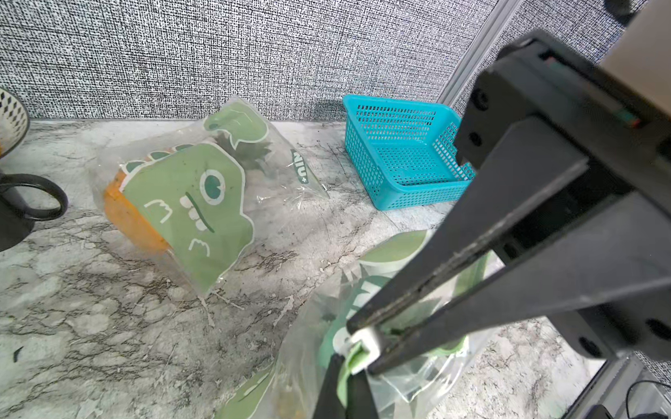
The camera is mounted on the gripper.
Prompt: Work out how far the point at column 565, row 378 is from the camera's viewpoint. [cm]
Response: ~47.2 cm

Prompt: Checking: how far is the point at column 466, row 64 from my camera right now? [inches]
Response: ~30.8 in

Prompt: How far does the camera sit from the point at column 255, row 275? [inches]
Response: ~15.7 in

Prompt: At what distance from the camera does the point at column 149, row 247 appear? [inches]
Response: ~12.4 in

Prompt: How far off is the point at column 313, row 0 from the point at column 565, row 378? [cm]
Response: ~80.0 cm

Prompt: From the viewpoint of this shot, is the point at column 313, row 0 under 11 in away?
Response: no

